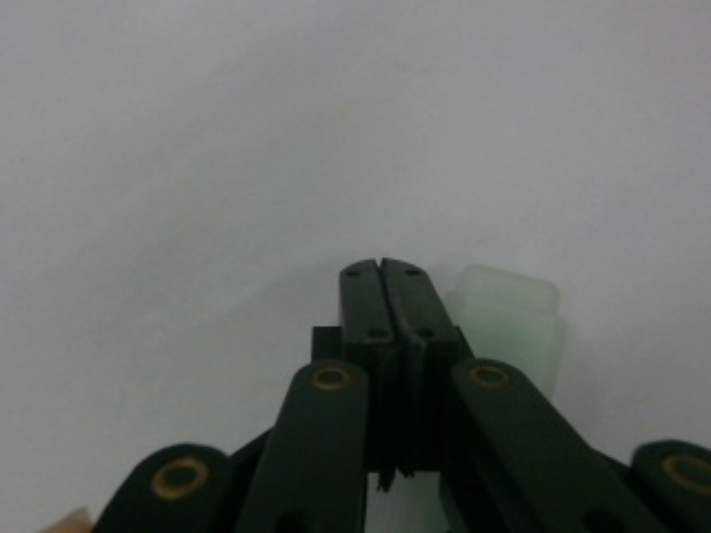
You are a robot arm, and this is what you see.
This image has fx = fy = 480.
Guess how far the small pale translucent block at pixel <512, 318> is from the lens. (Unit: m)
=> 0.106
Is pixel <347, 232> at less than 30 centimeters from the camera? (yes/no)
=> yes
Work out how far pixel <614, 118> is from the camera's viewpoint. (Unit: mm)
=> 127
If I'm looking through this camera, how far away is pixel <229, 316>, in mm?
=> 123
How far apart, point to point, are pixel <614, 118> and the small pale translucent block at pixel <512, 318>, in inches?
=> 2.5
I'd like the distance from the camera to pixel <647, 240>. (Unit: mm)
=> 119
